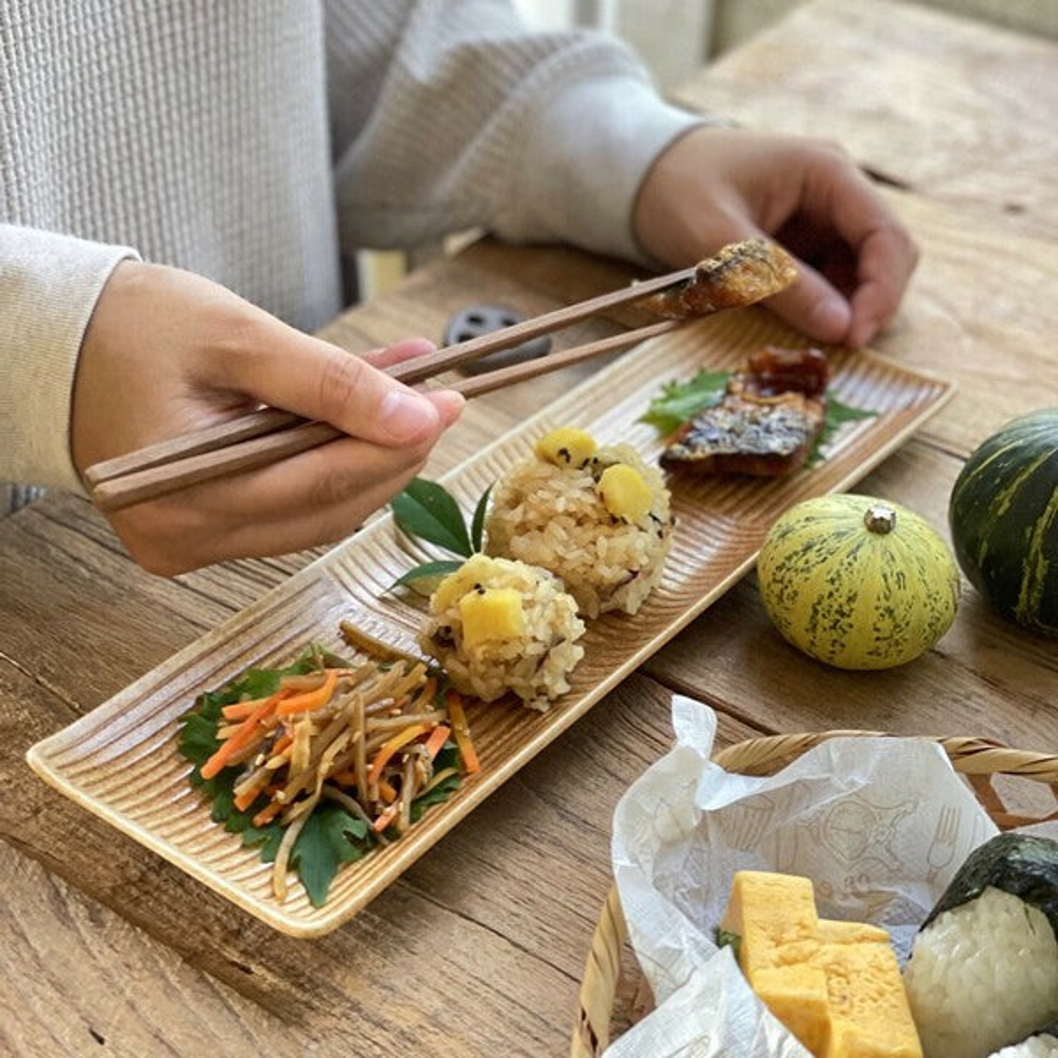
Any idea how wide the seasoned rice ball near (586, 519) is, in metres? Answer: 0.06
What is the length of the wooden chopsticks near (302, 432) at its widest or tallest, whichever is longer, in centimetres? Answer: 21
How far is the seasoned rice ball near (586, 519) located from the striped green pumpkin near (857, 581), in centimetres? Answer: 10
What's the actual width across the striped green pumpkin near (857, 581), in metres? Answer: 0.07
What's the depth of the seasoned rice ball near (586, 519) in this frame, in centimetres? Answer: 79
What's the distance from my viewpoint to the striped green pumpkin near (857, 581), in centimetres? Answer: 75
